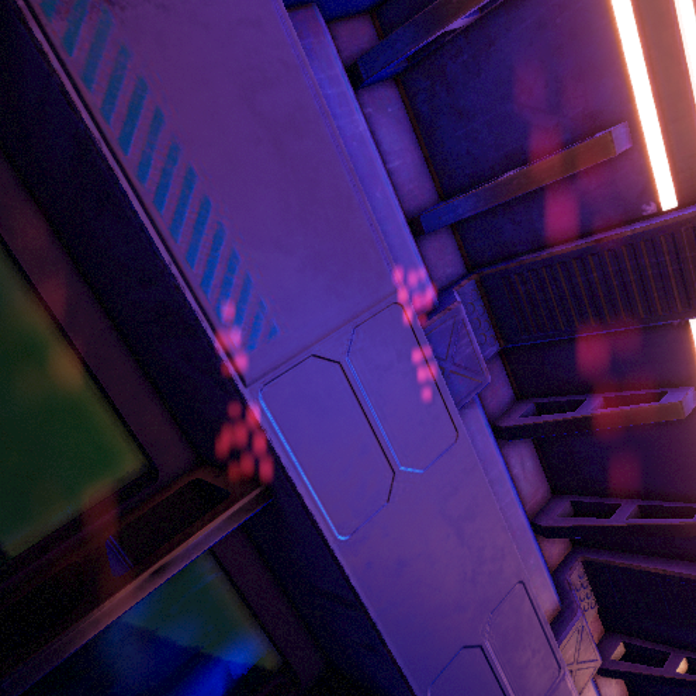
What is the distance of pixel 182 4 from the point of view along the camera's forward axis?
1.16 meters

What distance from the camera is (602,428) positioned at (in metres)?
2.11

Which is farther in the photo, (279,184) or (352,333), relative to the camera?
(352,333)

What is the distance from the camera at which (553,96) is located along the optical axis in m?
1.77

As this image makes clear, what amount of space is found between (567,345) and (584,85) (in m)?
1.10

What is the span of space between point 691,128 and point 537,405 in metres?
1.34

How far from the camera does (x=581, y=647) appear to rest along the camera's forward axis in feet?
7.83

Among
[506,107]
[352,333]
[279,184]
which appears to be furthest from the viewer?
[506,107]

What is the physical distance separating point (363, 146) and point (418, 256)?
486 mm

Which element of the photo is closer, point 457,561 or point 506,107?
point 457,561

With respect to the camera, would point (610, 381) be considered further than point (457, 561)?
Yes

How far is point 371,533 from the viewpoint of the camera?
1.47m

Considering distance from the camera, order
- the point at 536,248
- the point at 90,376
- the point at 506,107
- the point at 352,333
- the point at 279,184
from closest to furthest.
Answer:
the point at 279,184 < the point at 352,333 < the point at 90,376 < the point at 506,107 < the point at 536,248

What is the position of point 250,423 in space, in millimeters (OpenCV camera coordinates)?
(-280, 220, 1284)

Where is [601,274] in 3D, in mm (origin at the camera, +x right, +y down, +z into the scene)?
(1044, -300, 1882)

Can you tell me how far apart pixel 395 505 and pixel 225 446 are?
1.99 feet

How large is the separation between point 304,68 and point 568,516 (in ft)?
8.44

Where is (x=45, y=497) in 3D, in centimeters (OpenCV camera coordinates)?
(-110, 54, 161)

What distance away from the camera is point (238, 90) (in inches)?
48.6

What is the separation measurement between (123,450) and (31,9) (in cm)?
137

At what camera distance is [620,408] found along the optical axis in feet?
6.72

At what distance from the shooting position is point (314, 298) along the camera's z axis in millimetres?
1355

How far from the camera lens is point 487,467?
2.14 metres
